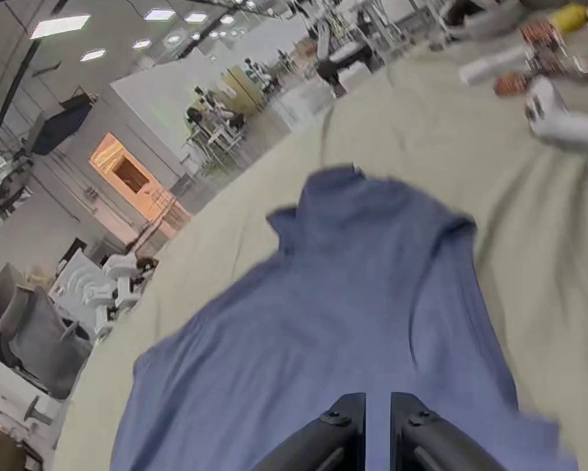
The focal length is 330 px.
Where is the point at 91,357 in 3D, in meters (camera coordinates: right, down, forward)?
(-0.914, 0.489, 1.224)

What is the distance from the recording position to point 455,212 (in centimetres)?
29.8

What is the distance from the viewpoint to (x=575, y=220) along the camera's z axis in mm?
196

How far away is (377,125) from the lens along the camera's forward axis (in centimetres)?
60.8

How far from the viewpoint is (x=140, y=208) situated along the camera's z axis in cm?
740.3

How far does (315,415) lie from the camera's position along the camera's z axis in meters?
0.257

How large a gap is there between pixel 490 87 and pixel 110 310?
58.12 inches

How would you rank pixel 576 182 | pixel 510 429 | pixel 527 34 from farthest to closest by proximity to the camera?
pixel 527 34
pixel 576 182
pixel 510 429

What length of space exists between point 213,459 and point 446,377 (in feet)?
0.893

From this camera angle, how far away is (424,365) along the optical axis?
0.713 ft

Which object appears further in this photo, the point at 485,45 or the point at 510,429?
the point at 485,45

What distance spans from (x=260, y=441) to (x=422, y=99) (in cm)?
61.0

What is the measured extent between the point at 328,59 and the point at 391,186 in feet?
13.015

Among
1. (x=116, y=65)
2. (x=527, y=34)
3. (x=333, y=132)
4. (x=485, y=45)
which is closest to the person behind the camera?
(x=527, y=34)

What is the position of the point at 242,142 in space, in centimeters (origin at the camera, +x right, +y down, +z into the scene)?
(-97.0, -167.2, 585.5)

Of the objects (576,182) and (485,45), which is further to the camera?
(485,45)

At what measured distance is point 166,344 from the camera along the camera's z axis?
591mm

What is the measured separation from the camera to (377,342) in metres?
0.267

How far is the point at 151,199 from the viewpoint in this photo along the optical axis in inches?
290.49

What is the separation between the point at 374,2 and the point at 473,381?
4522 millimetres

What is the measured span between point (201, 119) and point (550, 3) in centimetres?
663.9

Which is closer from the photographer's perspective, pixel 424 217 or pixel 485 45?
pixel 424 217

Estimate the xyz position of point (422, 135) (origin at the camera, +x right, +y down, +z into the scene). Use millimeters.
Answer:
(190, -157, 462)
